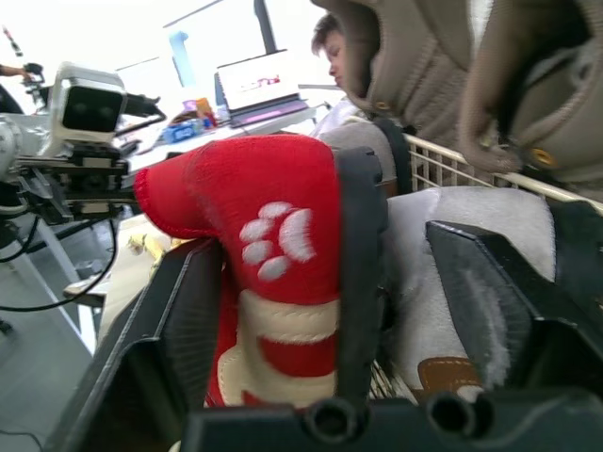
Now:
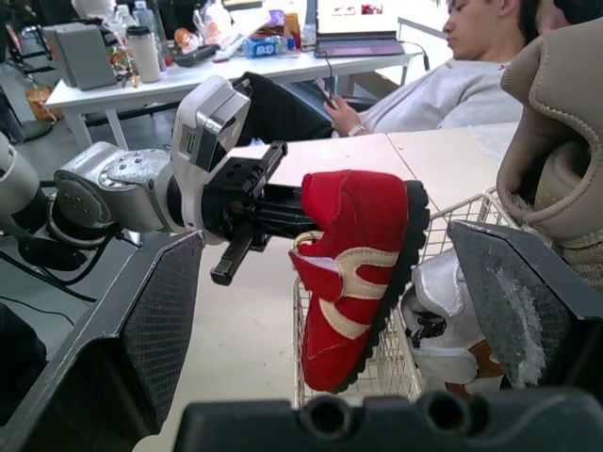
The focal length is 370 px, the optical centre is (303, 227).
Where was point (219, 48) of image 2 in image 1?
[140, 142]
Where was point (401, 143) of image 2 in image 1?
hidden
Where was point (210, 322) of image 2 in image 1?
hidden
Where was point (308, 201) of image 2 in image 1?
moved
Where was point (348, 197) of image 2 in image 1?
moved
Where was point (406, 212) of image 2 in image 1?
moved
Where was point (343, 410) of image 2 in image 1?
on the gripper
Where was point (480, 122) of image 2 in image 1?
hidden
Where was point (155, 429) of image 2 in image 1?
on the gripper
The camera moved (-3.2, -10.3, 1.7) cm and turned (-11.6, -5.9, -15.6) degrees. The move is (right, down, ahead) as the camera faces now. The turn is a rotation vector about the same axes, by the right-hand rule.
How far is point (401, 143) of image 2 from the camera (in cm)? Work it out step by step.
Same point in image 1: hidden, so can't triangulate
Depth ~ 70.0 cm
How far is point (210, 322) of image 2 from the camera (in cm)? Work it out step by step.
Same point in image 1: hidden, so can't triangulate
Depth ~ 39.2 cm
